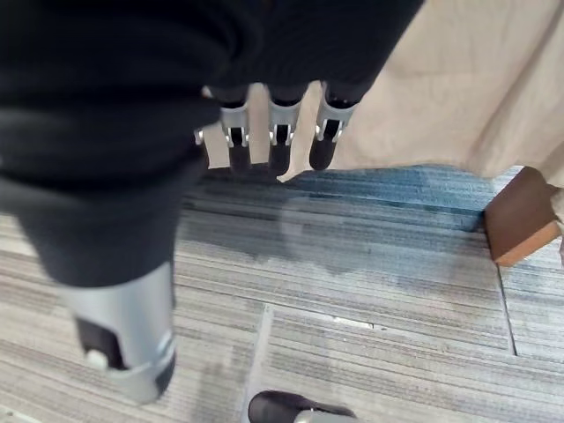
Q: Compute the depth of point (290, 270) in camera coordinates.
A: 0.521 m
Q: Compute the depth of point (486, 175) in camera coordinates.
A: 0.340 m
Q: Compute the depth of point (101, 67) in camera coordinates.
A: 0.044 m
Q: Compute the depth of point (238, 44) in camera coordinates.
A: 0.061 m
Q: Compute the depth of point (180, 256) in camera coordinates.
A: 0.552 m
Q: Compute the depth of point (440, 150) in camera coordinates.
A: 0.328 m
